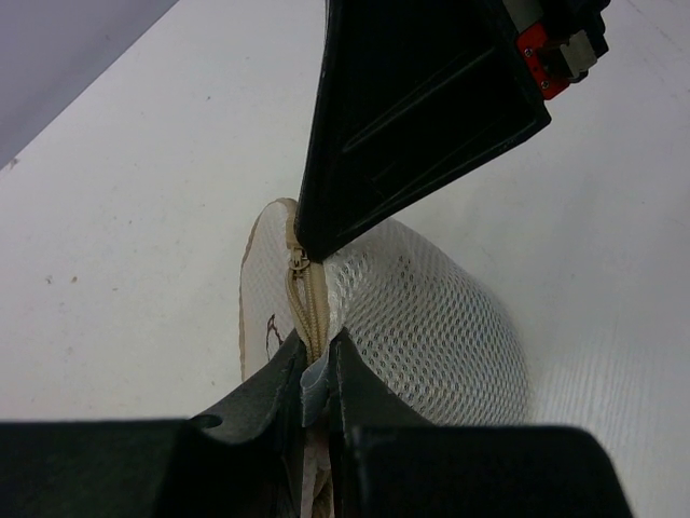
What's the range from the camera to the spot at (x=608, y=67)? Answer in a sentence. That's 40.8 cm.
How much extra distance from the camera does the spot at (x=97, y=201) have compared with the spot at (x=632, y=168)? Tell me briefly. Close to 8.6 cm.
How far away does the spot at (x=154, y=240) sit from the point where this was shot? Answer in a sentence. The depth is 39.0 cm.
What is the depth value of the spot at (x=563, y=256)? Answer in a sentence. The camera is 31.5 cm from the spot at (x=563, y=256).
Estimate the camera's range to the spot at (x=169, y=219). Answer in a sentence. The depth is 40.0 cm.
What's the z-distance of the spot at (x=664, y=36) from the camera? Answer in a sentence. Its depth is about 41.6 cm.
